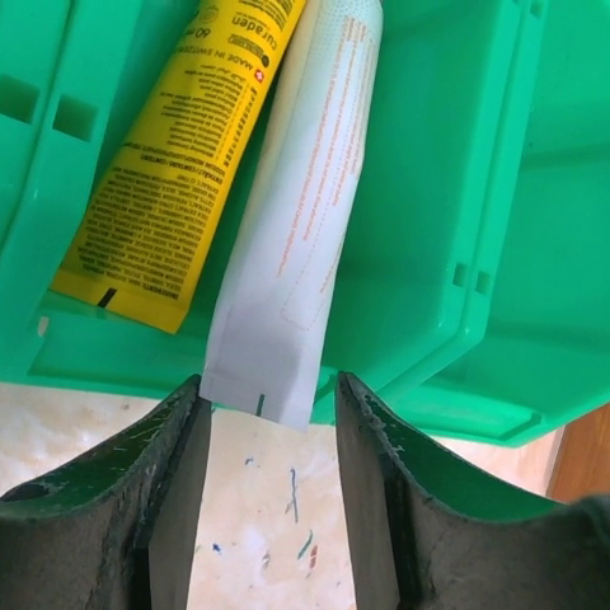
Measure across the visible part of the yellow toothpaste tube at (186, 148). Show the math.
True span ≈ 3.2 cm
Endpoints: (132, 127), (236, 167)
Span in the image = √((236 − 132)² + (167 − 127)²) = 111 px
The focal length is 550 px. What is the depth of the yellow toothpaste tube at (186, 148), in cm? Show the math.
Depth = focal length × true span ÷ span in the image = 550 × 3.2 ÷ 111 = 15.9 cm
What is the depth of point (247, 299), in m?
0.139
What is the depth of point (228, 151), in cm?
16.3
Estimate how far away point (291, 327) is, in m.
0.141
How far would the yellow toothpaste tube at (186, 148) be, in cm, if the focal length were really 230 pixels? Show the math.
Depth = focal length × true span ÷ span in the image = 230 × 3.2 ÷ 111 = 6.6 cm
